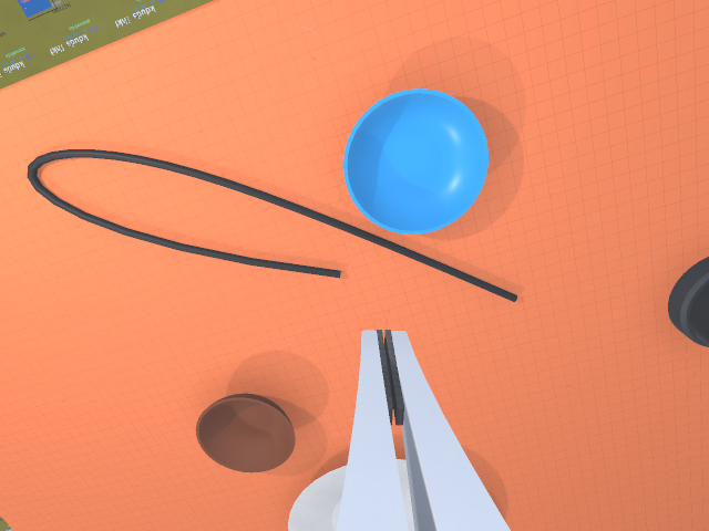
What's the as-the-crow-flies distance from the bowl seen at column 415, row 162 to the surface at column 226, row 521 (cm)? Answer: 49 cm
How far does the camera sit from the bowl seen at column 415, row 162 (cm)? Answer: 34 cm
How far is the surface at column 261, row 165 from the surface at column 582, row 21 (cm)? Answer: 26 cm
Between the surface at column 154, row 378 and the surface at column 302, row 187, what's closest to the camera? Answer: the surface at column 302, row 187
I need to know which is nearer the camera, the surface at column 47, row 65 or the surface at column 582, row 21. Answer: the surface at column 582, row 21
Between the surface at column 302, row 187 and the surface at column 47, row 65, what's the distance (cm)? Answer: 127 cm
